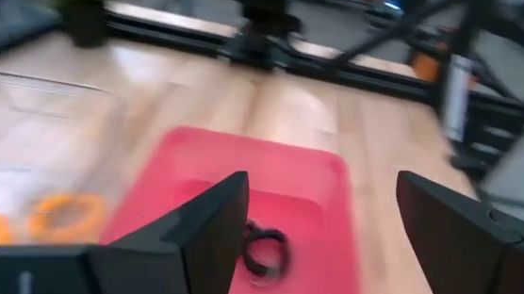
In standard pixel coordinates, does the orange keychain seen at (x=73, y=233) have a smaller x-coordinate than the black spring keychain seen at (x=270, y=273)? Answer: Yes
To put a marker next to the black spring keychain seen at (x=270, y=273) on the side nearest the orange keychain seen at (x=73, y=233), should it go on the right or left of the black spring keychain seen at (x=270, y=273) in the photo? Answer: Left
